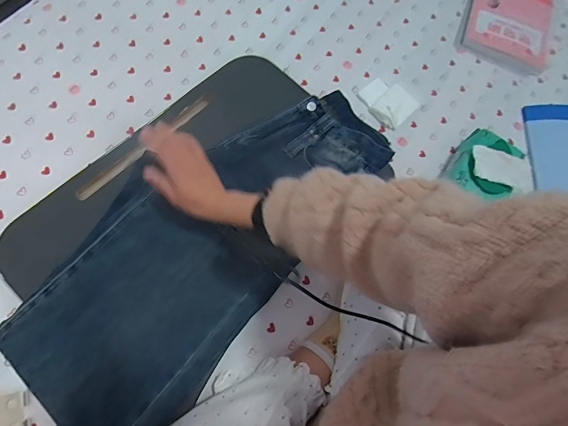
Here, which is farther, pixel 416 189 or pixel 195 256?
pixel 195 256

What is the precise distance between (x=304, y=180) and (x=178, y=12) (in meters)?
0.545

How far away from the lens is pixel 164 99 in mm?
684

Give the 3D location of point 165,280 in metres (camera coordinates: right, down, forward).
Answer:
(-0.177, 0.100, 0.534)

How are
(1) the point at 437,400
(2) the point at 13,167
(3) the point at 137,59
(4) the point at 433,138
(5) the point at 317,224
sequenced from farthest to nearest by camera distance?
(4) the point at 433,138
(3) the point at 137,59
(2) the point at 13,167
(5) the point at 317,224
(1) the point at 437,400

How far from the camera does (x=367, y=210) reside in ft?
1.218

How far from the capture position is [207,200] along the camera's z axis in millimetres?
505

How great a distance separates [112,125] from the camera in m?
0.648

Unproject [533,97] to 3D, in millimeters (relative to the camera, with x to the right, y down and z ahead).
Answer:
(523, -245, 833)

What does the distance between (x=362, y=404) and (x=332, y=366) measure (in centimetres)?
9.8

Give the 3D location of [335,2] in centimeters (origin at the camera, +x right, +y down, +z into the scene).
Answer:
(11.1, -46.6, 83.2)

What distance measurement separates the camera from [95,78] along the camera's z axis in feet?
2.203

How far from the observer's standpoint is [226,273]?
0.551m

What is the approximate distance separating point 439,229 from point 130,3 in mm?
768

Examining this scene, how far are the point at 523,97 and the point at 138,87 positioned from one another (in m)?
0.794

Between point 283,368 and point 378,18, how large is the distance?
75.9 cm

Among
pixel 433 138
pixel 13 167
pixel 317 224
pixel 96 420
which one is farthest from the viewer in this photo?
pixel 433 138

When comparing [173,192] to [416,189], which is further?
[173,192]

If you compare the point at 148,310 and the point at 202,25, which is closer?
the point at 148,310

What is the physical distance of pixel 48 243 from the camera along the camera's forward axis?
0.542 metres

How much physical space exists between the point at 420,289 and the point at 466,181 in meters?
0.443

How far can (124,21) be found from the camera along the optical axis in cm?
72.3

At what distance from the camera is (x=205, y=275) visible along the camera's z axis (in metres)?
0.547
